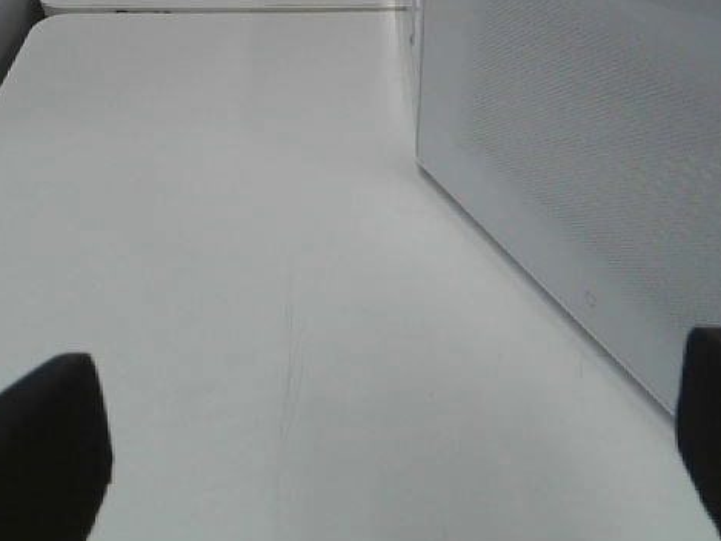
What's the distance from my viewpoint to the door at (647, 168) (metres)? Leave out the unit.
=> 0.342
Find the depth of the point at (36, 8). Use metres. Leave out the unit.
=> 0.753
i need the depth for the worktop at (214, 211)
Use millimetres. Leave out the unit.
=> 534
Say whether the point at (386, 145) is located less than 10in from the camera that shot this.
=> No.
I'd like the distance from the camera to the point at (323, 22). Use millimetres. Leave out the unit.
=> 687
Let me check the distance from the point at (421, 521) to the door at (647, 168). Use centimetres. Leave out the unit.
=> 20.4
